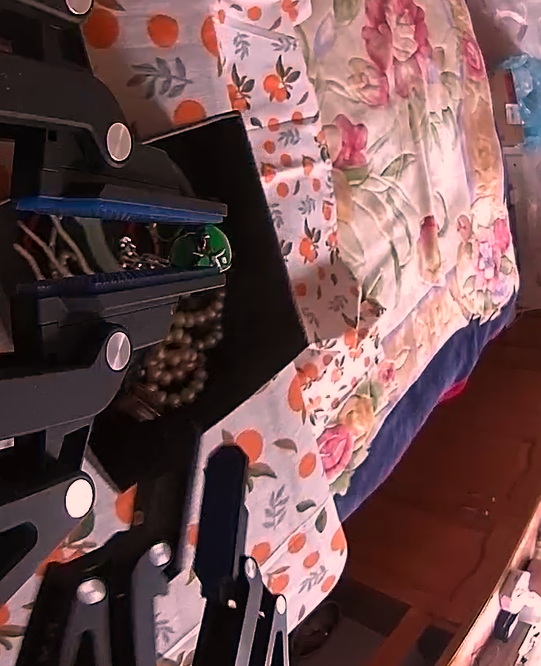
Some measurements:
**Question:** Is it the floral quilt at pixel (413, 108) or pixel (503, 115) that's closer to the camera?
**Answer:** floral quilt at pixel (413, 108)

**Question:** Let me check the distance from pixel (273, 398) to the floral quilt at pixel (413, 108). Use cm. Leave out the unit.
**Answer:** 80.0

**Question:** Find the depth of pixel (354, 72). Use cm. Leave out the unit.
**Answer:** 72.6

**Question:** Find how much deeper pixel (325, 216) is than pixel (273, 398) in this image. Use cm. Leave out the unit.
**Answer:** 39.5

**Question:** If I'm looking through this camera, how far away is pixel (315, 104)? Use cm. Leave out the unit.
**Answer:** 63.8

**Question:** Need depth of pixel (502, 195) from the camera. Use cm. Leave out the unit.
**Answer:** 117.9

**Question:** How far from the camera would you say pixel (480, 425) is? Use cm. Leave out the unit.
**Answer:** 159.5

